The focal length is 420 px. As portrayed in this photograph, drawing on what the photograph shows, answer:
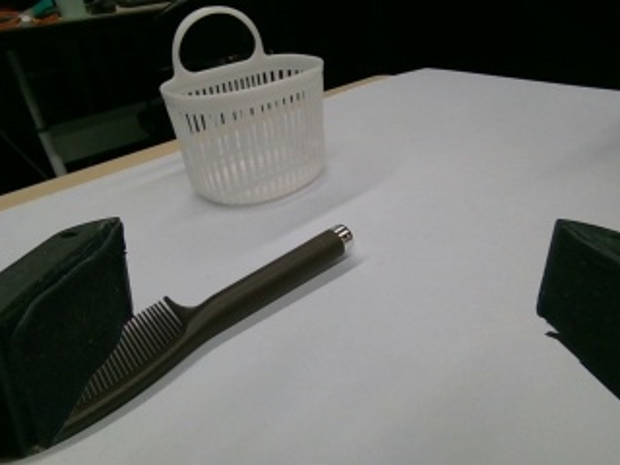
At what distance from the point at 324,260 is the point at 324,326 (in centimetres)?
4.6

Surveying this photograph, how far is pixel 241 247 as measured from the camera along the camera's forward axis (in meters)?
0.293

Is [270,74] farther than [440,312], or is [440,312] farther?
[270,74]

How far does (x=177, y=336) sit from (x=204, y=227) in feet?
0.402

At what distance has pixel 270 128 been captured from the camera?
1.032 ft

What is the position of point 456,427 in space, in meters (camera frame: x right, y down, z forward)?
(0.059, 0.079, 0.171)

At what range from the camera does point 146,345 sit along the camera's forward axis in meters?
0.203

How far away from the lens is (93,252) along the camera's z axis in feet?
0.254

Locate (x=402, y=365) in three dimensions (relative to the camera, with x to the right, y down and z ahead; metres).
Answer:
(0.043, 0.063, 0.199)

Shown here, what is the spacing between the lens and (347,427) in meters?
0.173

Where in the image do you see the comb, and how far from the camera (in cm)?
(212,314), 22.2 cm

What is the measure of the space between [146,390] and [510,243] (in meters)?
0.234

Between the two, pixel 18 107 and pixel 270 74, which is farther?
pixel 18 107

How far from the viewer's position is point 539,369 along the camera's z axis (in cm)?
19.2

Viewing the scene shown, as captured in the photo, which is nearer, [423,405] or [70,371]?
[70,371]

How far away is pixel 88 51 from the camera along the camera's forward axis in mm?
1458

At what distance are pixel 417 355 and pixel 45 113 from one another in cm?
162.9

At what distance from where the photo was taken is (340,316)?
9.03 inches
